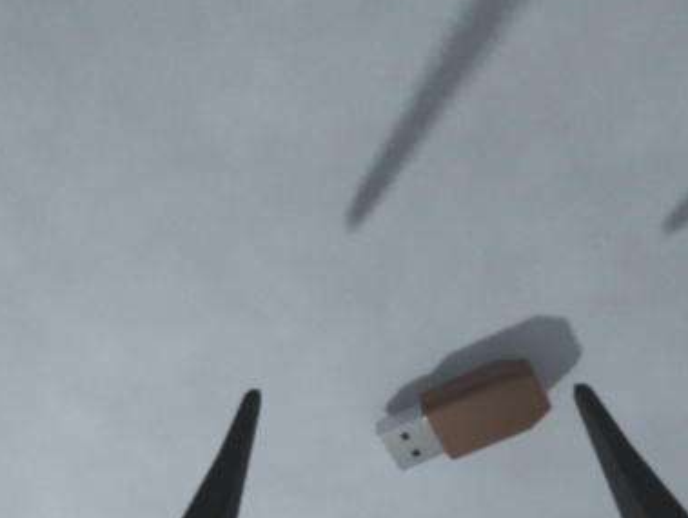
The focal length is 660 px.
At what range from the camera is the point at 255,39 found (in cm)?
11.8

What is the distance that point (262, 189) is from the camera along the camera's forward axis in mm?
131

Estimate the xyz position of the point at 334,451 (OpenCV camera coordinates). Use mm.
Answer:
(-2, 45, 159)

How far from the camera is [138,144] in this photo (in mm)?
128

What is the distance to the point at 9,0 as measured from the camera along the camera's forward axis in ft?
0.39

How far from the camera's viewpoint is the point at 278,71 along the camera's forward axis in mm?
120

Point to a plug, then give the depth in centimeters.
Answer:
[467,413], 14.2 centimeters

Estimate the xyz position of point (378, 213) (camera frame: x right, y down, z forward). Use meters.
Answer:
(0.007, -0.009, 0.131)

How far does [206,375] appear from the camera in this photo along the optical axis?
0.15 m

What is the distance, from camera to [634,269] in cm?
13.4

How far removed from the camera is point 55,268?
0.14 metres

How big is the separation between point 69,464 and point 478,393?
0.10m
